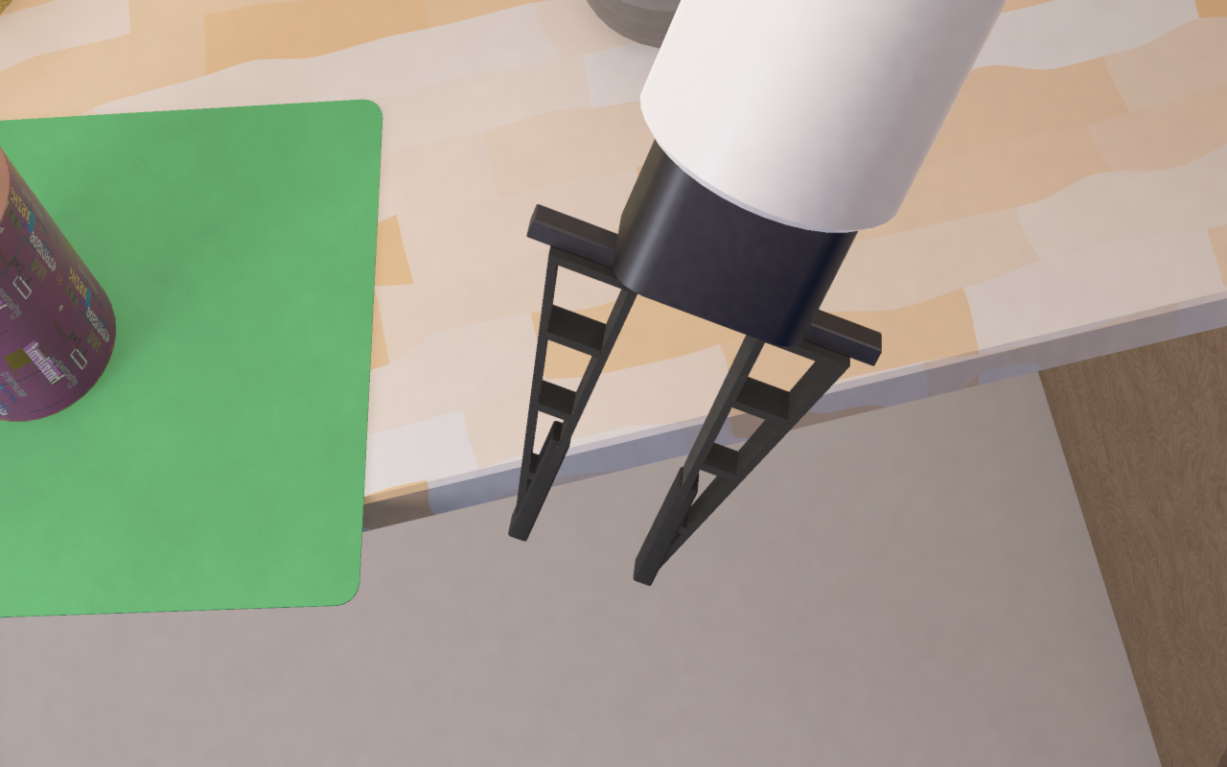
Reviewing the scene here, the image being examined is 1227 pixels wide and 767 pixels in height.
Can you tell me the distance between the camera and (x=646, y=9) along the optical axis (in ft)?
2.881

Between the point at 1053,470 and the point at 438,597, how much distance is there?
474 millimetres

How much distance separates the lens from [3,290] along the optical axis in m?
0.791

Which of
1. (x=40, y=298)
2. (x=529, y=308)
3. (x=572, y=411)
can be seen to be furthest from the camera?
(x=529, y=308)

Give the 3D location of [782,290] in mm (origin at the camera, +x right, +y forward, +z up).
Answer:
(44, 613, 24)

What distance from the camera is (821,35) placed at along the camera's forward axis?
56.0 centimetres

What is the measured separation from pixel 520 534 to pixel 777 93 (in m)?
0.175

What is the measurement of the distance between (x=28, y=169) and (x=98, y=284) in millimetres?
75

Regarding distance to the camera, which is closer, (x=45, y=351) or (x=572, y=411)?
(x=572, y=411)

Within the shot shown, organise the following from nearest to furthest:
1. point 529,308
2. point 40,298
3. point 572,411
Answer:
point 572,411
point 40,298
point 529,308

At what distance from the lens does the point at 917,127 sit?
58.2 centimetres

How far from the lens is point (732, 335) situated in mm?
855

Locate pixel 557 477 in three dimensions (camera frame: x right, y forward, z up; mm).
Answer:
(-21, 862, -35)

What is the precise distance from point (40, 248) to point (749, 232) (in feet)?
0.999

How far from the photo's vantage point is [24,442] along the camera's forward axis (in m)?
0.870

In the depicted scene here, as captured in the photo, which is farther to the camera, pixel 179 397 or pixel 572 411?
pixel 179 397

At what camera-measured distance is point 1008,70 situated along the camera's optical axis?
0.885m

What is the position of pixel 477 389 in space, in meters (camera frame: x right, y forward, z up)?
(-0.049, 0.858, -0.002)

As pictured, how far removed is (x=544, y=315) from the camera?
2.104ft

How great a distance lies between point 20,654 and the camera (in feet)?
5.928

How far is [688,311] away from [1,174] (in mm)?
276

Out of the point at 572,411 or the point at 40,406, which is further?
the point at 40,406

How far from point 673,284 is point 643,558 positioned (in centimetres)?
10.5
